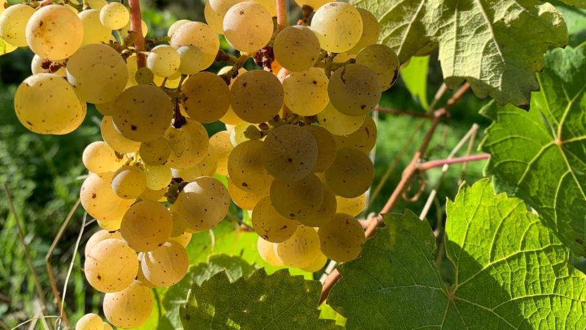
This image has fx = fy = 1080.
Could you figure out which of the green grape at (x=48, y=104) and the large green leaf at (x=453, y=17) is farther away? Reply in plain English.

The large green leaf sits farther back.

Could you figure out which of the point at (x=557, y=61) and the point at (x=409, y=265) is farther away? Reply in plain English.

The point at (x=557, y=61) sits farther back.

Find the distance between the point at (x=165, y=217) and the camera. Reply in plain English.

It's about 244 mm away.

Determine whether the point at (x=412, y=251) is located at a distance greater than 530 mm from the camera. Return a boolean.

false

